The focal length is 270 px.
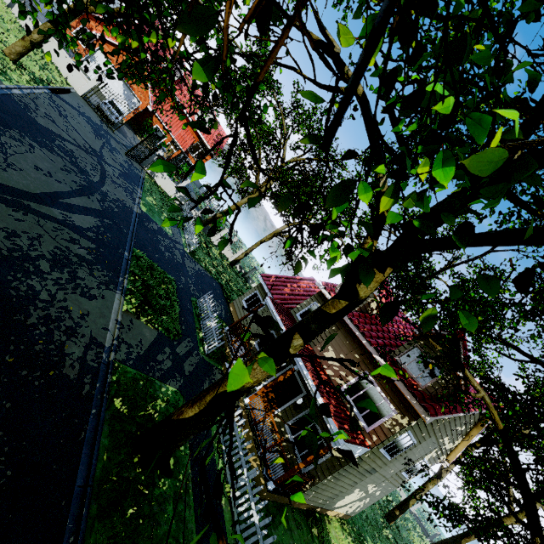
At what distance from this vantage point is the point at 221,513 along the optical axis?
7324mm

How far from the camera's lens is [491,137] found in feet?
8.47

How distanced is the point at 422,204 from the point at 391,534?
103 feet

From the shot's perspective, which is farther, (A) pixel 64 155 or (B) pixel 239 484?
(A) pixel 64 155

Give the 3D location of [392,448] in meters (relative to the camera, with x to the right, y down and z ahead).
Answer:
(4.89, 7.17, 11.06)

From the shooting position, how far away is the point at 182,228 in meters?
23.6

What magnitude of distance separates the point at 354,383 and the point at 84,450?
9952mm

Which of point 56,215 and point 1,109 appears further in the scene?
point 1,109

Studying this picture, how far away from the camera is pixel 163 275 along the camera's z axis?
13.3 m

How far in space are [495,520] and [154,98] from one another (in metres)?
41.5

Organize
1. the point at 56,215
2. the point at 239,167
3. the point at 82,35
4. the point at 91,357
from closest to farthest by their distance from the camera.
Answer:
the point at 82,35, the point at 91,357, the point at 56,215, the point at 239,167

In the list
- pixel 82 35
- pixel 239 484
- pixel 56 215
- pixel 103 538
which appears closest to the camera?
pixel 103 538

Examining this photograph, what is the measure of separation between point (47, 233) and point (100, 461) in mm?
6529

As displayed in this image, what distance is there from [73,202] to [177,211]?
433 inches

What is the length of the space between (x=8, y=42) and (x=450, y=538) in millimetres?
50384

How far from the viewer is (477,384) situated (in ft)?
23.8

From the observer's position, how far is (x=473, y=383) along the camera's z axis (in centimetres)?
727

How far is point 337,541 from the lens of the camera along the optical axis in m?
12.4

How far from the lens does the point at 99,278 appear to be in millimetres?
9102

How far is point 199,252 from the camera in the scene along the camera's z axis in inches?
846

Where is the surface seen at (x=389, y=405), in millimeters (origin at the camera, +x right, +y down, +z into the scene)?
(4653, 5257, 10750)

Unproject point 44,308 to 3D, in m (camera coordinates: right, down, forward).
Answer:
(-5.44, 0.86, 6.51)

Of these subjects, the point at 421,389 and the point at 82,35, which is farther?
the point at 421,389
